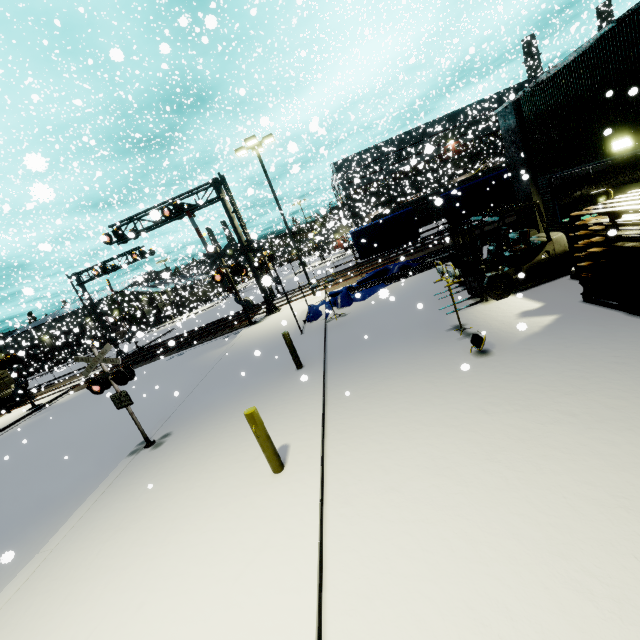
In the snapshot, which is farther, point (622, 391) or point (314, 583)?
point (622, 391)

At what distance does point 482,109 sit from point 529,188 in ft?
191

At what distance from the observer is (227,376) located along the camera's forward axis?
11438mm

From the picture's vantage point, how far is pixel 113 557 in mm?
4797

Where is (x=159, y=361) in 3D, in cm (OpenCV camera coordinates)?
(-1100, 284, 2192)

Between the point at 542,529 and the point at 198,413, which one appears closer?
the point at 542,529

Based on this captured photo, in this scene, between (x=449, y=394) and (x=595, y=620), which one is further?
(x=449, y=394)

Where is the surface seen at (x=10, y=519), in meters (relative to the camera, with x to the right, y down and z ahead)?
(-7.67, 4.94, 7.93)

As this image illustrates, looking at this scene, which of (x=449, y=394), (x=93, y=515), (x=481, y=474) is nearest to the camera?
(x=481, y=474)

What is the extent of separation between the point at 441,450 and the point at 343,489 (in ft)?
4.90

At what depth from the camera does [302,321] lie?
15312 millimetres

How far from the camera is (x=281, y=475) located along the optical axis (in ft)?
16.7

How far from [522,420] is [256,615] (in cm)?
400

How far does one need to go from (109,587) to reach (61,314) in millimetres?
68248

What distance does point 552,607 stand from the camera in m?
2.54

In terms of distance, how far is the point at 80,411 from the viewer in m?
16.5

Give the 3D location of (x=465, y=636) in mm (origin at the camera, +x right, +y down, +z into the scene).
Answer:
(1167, 2538, 2566)

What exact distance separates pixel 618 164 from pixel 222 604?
37.7 feet

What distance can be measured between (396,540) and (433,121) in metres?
66.2

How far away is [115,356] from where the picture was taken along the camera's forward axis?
112 ft

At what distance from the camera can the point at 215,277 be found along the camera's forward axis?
1912cm

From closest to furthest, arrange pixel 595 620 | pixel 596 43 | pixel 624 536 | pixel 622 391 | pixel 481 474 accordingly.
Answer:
pixel 595 620 < pixel 624 536 < pixel 481 474 < pixel 622 391 < pixel 596 43

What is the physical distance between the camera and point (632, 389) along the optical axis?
426 cm
